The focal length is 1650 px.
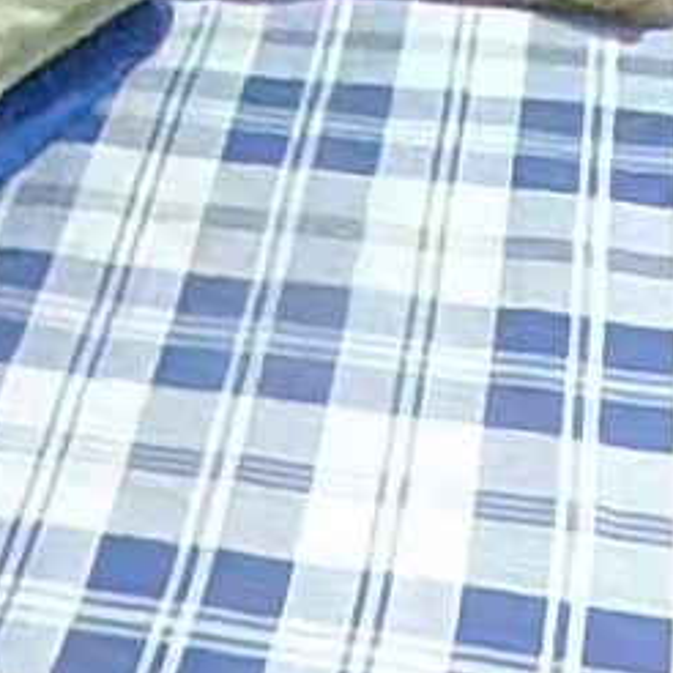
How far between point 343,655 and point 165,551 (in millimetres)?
89

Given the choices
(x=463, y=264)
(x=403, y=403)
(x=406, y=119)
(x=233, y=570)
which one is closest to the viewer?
(x=233, y=570)

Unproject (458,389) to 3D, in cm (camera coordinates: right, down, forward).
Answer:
(5.3, 2.4, 72.9)

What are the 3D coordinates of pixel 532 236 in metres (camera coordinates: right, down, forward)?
(0.093, -0.047, 0.813)

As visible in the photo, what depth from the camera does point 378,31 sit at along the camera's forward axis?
933 mm

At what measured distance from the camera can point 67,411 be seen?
2.372ft

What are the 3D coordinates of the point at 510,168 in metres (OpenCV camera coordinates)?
(0.086, -0.083, 0.844)

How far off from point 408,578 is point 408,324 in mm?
151

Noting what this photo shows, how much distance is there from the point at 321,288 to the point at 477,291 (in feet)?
0.237

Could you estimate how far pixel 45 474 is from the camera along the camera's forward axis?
0.692 meters

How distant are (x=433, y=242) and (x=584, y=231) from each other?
0.235 feet

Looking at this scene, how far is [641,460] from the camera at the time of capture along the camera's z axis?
69.7 cm

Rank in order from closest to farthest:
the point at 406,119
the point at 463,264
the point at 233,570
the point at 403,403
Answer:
the point at 233,570 → the point at 403,403 → the point at 463,264 → the point at 406,119

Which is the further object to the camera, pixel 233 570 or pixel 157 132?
pixel 157 132

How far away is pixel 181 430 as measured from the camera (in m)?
0.713

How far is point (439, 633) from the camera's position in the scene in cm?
62.8

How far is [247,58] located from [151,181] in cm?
12.5

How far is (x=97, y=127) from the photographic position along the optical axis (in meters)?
0.879

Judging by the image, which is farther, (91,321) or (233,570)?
(91,321)

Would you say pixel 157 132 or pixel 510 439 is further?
pixel 157 132

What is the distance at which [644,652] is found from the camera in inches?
24.36

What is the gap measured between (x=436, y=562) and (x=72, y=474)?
0.159m

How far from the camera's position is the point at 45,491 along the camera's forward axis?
2.250 ft
